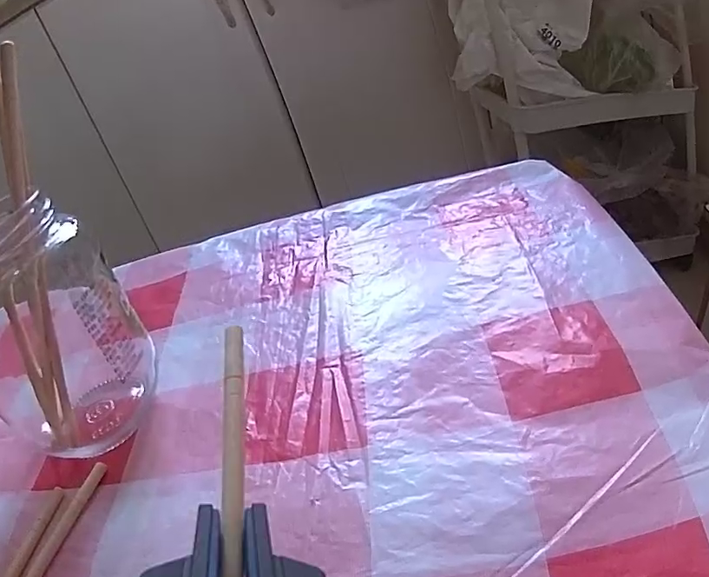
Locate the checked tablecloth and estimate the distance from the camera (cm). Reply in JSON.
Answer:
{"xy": [490, 463], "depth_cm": 17.7}

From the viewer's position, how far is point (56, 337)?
0.19 meters

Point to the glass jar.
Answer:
[56,333]

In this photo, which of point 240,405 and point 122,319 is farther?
point 122,319

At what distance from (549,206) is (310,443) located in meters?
0.20

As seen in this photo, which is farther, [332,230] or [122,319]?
[332,230]

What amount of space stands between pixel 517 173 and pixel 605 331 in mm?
157

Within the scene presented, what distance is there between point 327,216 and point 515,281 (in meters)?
0.15

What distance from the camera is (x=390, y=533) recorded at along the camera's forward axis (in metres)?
0.16

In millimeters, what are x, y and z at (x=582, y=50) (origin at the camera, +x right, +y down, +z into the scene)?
(350, -358, 685)

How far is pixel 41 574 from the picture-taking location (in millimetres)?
167

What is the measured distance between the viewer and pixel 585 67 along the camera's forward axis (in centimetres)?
70.1

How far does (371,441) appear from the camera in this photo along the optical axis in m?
0.20

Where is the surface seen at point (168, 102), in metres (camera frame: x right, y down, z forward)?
(-0.337, -0.374, 0.954)

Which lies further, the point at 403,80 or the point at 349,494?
the point at 403,80

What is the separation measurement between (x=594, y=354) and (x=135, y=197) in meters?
1.05

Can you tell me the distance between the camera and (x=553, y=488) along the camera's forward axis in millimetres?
162

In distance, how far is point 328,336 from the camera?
25.6cm

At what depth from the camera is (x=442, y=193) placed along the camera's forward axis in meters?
0.34
